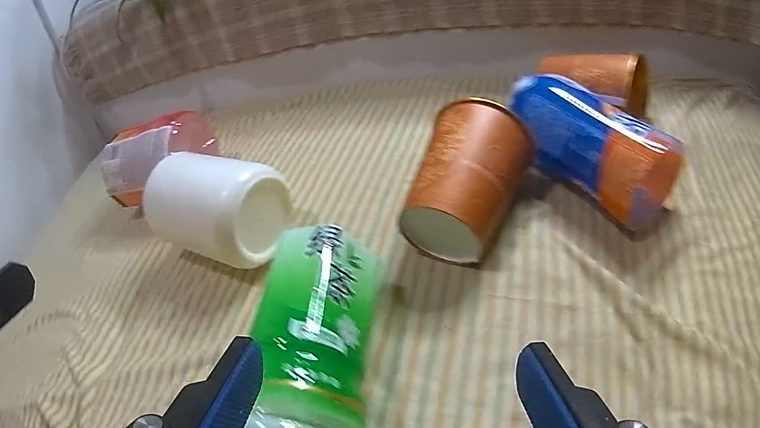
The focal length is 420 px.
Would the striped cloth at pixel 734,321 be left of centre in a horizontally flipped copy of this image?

Yes.

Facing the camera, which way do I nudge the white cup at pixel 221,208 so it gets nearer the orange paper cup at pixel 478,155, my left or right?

Left.

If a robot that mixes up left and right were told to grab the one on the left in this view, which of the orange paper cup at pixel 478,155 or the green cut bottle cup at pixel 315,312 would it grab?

The orange paper cup.

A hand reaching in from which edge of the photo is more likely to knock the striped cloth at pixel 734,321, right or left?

Right.

